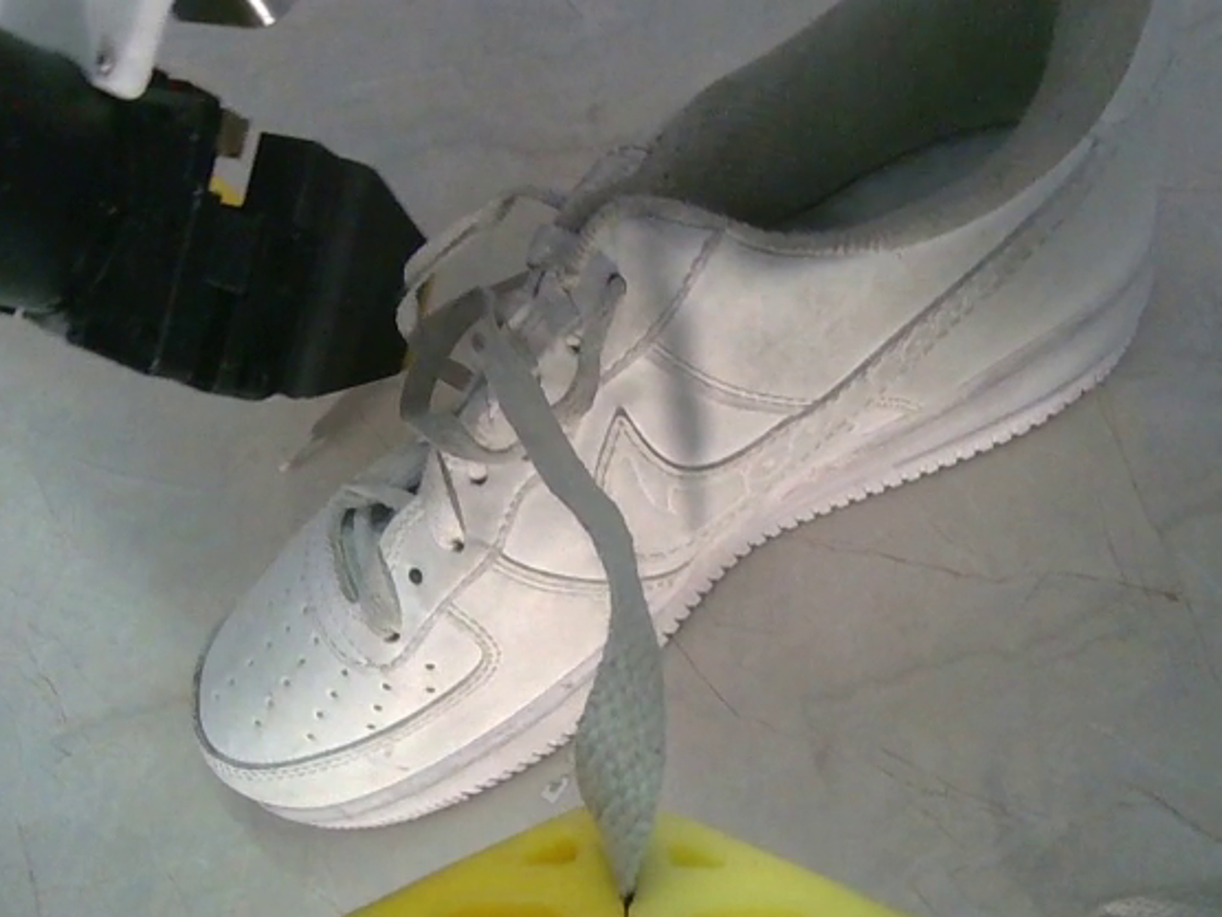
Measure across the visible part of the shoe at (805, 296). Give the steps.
Physical size: about 25.9 cm
Opposite edges: (195, 707), (1168, 54)
Size in the image = sqrt((1168 - 195)^2 + (707 - 54)^2) = 1172 px
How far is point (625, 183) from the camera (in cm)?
16.5
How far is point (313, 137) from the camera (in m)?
0.388
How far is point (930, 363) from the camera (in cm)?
17.0
